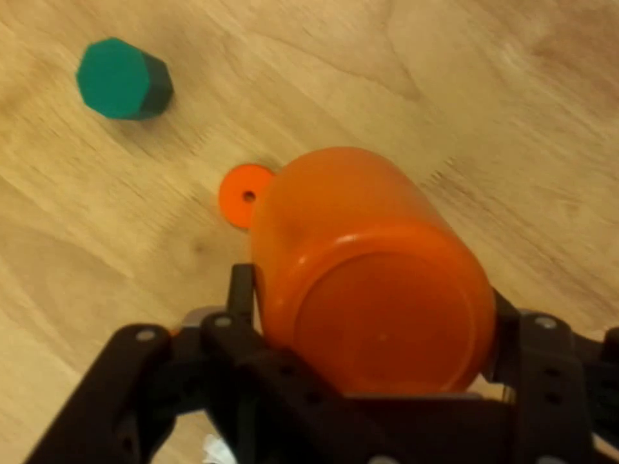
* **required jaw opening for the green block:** 49 mm.
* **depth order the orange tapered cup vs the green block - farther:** The green block.
